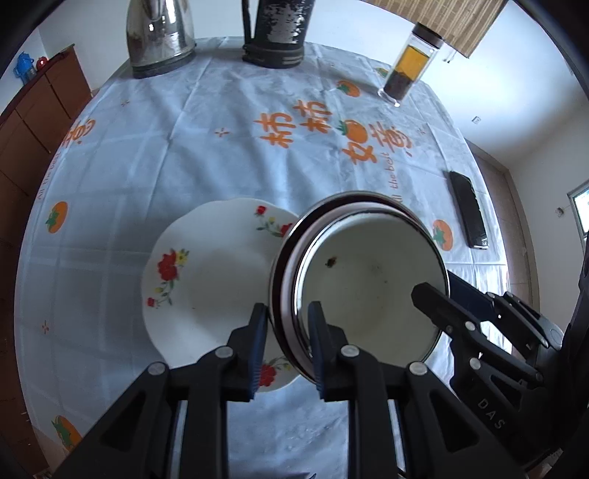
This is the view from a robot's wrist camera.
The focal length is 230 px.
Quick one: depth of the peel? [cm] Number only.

no peel in view

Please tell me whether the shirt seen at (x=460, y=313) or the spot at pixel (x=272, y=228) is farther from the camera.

shirt not visible

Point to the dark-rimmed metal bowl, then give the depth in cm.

(x=285, y=272), 11.3cm

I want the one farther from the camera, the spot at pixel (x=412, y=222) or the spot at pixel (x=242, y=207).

spot at pixel (x=242, y=207)

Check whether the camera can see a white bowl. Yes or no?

yes

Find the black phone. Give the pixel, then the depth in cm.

(x=468, y=210), 32.1cm

